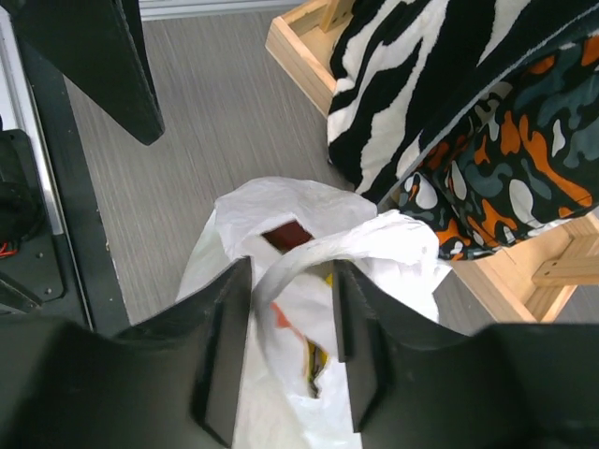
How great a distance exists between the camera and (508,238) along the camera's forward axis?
0.342 m

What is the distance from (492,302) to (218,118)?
46.0cm

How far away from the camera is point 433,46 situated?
0.975 ft

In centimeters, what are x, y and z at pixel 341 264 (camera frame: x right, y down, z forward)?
(1.5, 1.5, 14.0)

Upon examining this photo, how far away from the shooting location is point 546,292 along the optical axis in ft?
1.787

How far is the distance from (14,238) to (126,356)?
0.423 m

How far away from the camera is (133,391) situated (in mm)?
50

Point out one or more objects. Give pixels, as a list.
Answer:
- dark red fruit (288, 234)

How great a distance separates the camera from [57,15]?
0.133 meters

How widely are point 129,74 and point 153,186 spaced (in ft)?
1.054

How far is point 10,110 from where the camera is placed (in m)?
0.420

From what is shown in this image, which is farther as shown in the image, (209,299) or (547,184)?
(547,184)

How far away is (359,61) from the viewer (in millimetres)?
463

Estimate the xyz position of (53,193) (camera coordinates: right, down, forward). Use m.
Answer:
(-0.284, -0.036, 0.418)

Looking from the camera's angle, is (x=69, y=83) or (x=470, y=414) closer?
(x=470, y=414)

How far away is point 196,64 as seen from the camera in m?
0.499

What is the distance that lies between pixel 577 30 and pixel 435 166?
284mm
